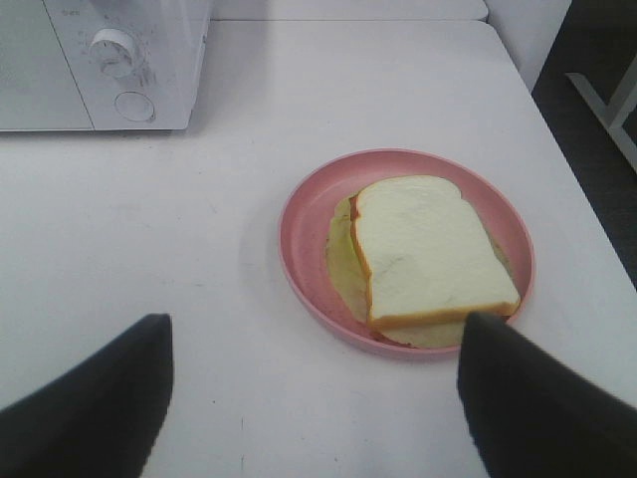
Give the depth of the point at x=475, y=55 relative to the camera. (Unit: millimeters) Looking through the camera, the point at x=475, y=55 is about 633 millimeters away.
What's the depth to the point at x=604, y=27 (millimeters)? The distance between the lens and the point at x=604, y=27 is 2018 millimeters.
Give the depth of the point at x=257, y=162 relative to the camera. (Unit: millimeters) The point at x=257, y=162 lies at roughly 497 millimeters from the camera.
Give me the direct distance from the point at x=351, y=182 to the point at x=208, y=123. (Unit: millimeters) The distance of the point at x=351, y=182 from the point at x=208, y=123 is about 175 millimeters.
